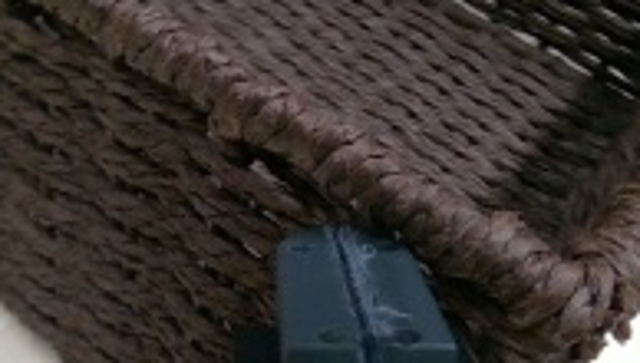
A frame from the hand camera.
[request] The spot at pixel (113, 196) or the spot at pixel (113, 338), which one's closer?
[reply] The spot at pixel (113, 196)
[request] Camera distance of the woven wall located at (70, 189)?
[reply] ~15.9 centimeters
[request] what depth is the spot at pixel (592, 84) at
[reply] ~33.1 centimeters
[request] Which is nearer in depth, the spot at pixel (97, 235) or the spot at pixel (150, 94)?
[reply] The spot at pixel (150, 94)
